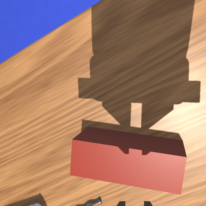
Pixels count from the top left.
Seen from the camera, the block seen at column 129, row 159 lies at a depth of 19.6 cm.
Looking through the camera, the spot at column 187, row 115 is about 21.8 cm away.
Checking the spot at column 157, row 196 against the spot at column 148, row 157, the one with less depth is the spot at column 148, row 157.
For the spot at column 10, row 28 versus the spot at column 177, row 74, the deeper object is the spot at column 10, row 28.
Measured point to point, the spot at column 187, row 115 and the block seen at column 129, row 159 are 7.5 cm apart.
The 3D distance between the spot at column 157, row 196 and the spot at column 102, row 112 comes to 10.9 cm.
The estimated depth of the spot at column 102, row 112 from the camera is 24.1 cm.
Straight-line distance, the spot at column 180, row 97 to the spot at column 177, row 74: 2.4 cm.
